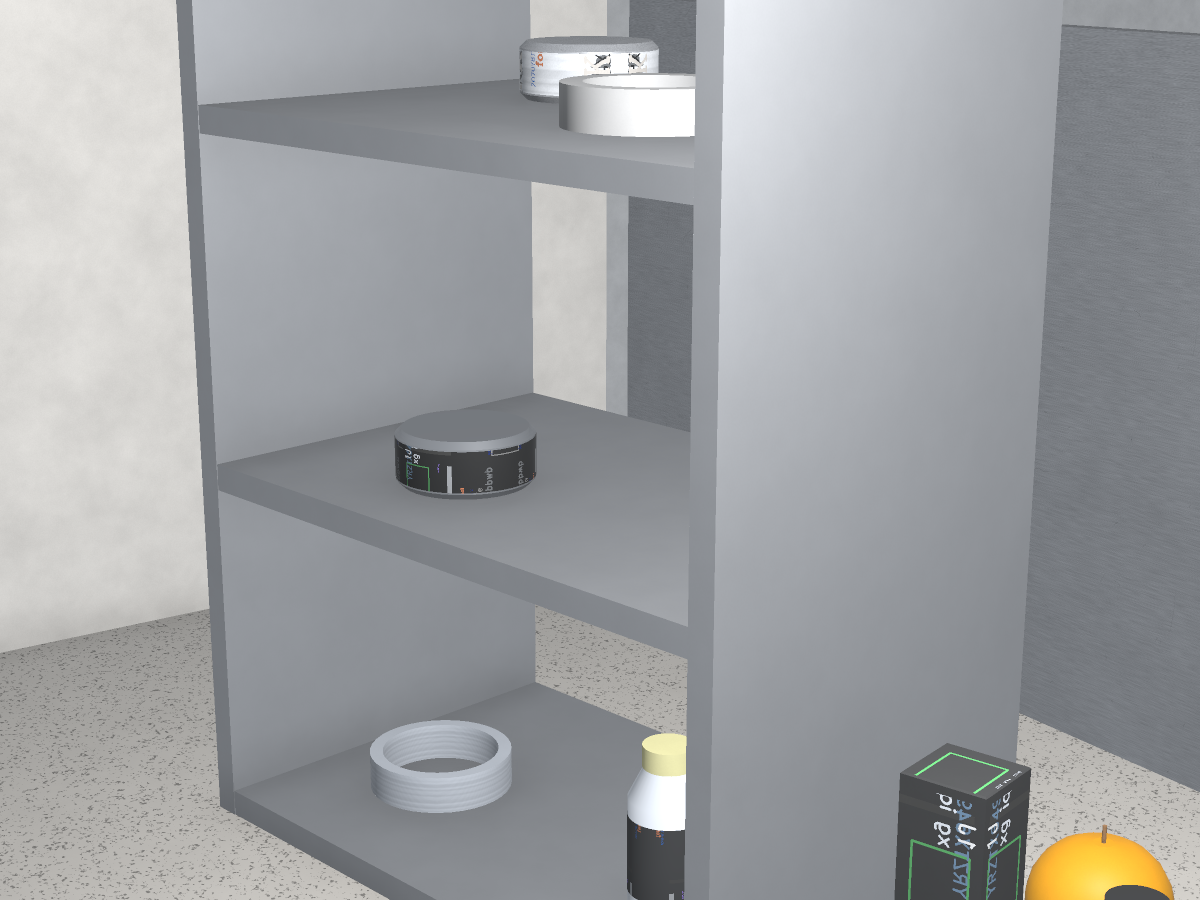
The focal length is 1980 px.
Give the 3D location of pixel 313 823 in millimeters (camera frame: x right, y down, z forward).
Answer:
(-181, 236, 1250)

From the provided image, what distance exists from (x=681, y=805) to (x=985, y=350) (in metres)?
0.301

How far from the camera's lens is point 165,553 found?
164.2cm

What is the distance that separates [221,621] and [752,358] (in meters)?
0.485

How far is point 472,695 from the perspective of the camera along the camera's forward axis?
1433mm

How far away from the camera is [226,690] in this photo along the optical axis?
127.8 centimetres

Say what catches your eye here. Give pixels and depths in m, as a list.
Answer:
- bottle [657,821]: 1.104 m

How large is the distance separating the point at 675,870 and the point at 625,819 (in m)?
0.147

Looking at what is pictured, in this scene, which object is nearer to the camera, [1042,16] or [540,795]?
[1042,16]

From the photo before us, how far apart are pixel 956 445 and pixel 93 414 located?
788mm

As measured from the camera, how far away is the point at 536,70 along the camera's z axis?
3.889ft

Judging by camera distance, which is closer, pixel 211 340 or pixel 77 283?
pixel 211 340

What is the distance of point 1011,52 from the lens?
3.376 feet

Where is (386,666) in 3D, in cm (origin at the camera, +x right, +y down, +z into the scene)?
(-14.7, 14.9, 136.9)

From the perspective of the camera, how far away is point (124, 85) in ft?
5.034

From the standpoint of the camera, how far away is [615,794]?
1291 millimetres

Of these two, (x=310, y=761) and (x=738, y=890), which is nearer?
(x=738, y=890)

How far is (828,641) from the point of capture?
3.331 ft
